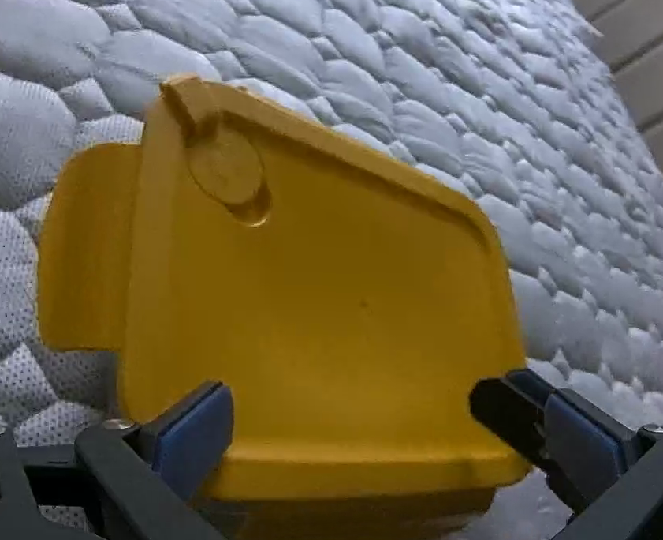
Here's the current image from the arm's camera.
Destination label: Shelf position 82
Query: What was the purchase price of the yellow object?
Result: The photo cannot show that.
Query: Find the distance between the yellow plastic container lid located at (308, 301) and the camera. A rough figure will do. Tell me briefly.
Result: 202 millimetres, roughly.
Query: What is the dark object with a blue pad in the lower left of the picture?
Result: A gripper jaw.
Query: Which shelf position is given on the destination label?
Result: Shelf position 82.
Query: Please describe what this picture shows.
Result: A yellow plastic lid-like object lies on a pale quilted surface, with the two dark jaws of a gripper on either side of its lower part.
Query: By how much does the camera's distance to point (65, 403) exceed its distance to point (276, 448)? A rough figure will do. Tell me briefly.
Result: Looks like 39 millimetres.
